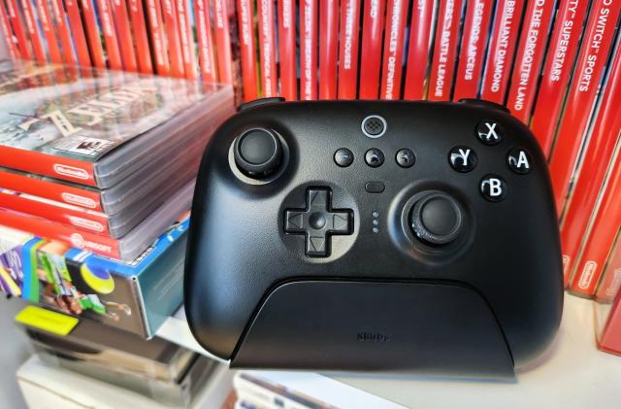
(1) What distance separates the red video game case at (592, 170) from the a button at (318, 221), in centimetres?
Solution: 12.9 cm.
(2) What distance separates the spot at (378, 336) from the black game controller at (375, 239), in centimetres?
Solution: 3.7 cm.
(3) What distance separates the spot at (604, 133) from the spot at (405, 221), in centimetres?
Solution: 10.5 cm.
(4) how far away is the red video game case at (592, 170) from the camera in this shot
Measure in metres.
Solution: 0.302 m.
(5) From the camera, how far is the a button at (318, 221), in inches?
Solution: 10.4 in.
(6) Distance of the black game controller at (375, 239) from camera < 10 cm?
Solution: No.
